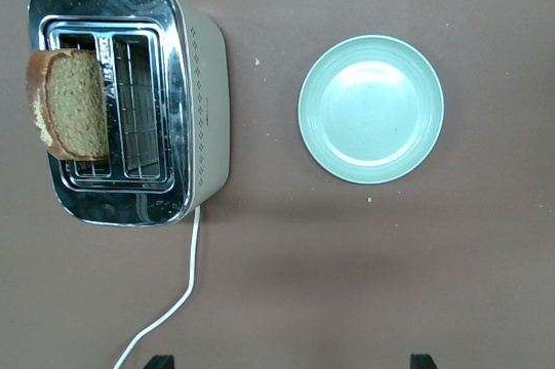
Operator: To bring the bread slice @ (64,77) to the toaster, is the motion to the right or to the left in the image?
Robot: Right
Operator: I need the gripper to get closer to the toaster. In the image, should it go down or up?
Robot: Up
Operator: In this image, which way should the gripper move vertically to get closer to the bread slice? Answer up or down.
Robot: Up
